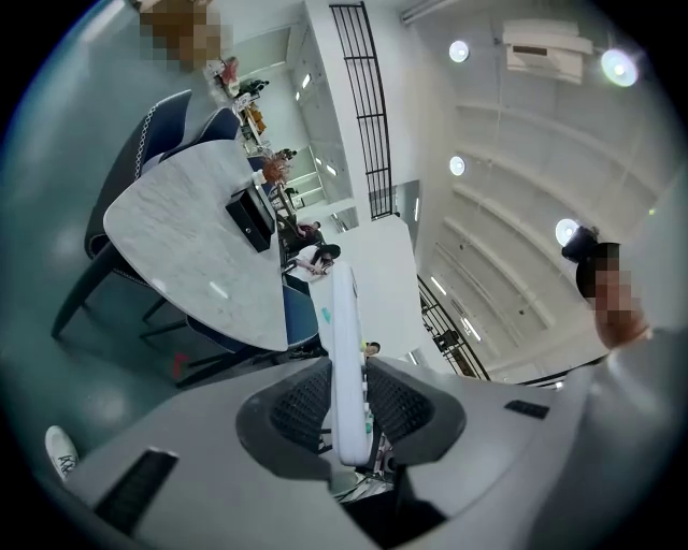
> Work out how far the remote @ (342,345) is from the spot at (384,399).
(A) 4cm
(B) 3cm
A
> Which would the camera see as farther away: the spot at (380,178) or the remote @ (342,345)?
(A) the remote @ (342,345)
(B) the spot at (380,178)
B
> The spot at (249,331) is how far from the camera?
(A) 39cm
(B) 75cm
A
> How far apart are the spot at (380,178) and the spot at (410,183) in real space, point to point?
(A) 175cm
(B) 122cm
B
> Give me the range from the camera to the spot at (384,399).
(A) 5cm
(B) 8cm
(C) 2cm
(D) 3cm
B
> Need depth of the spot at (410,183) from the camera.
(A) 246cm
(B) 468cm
B
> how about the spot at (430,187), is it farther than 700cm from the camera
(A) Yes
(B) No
B
